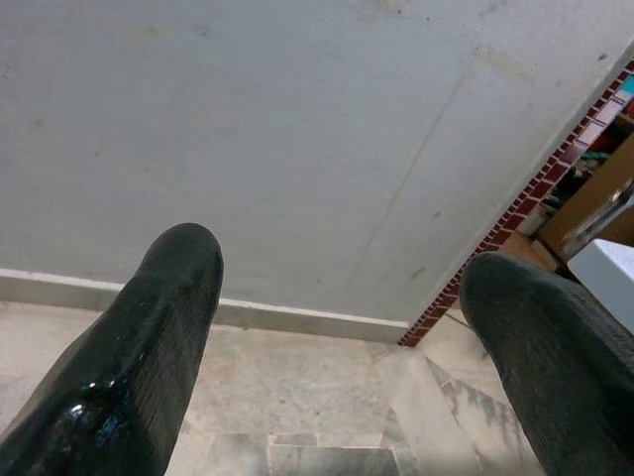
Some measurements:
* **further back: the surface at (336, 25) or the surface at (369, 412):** the surface at (369, 412)
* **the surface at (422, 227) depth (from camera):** 978 millimeters
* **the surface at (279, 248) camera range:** 933 millimeters
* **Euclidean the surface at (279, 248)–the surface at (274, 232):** 49 millimeters
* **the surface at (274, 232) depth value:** 901 millimeters
